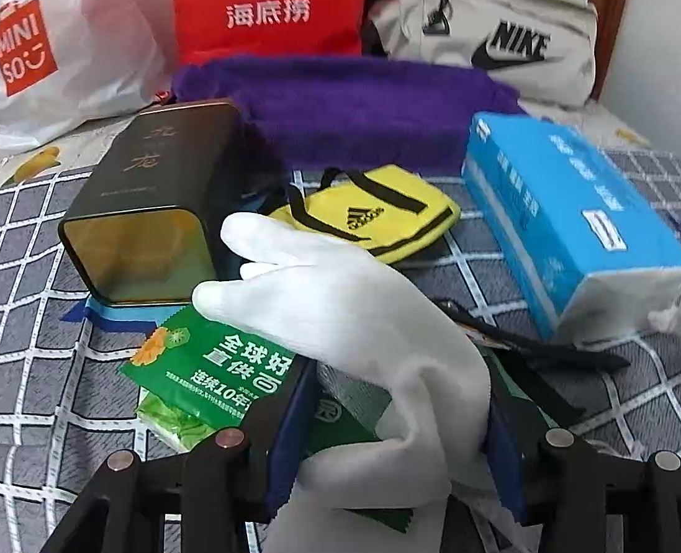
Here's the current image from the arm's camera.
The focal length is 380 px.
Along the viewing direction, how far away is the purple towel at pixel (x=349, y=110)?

34.7cm

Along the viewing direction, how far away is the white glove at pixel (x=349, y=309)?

10.2cm

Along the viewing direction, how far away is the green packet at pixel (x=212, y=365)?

12.8cm

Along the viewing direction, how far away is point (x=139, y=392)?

15.0cm

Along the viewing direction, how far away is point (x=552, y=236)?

15.5cm

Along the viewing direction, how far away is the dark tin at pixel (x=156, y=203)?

14.7cm

